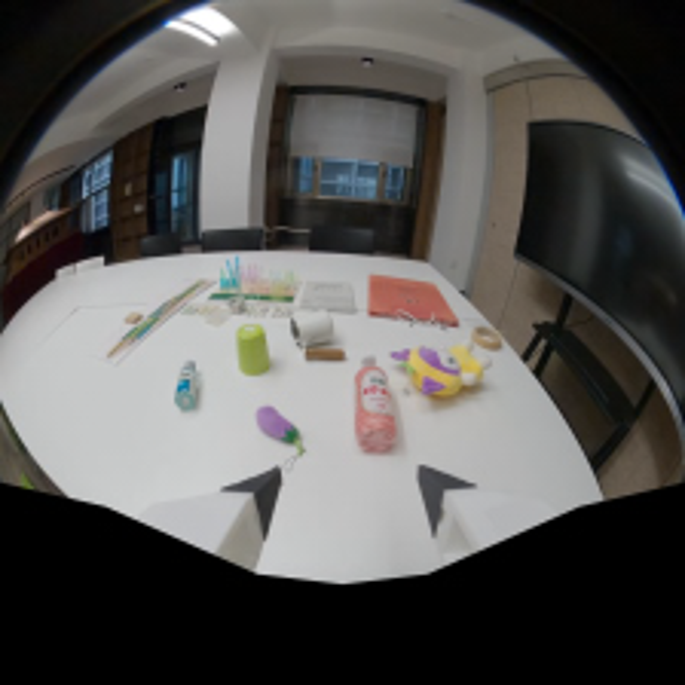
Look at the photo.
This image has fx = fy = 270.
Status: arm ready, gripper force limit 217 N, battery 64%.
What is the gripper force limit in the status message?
The gripper force limit is 217 N.
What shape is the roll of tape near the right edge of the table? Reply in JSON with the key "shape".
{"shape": "ring"}
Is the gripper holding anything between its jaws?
No, it's empty.
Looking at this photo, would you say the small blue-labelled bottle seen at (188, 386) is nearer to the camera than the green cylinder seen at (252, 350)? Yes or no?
Yes
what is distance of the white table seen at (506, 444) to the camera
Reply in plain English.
41.0 cm from the camera.
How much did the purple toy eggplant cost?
I can't tell the eggplant's price from the photo.
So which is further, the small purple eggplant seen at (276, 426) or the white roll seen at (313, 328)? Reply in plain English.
The white roll is farther.
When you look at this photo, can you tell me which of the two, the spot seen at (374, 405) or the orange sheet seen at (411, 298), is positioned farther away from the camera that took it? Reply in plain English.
The orange sheet, by depth.
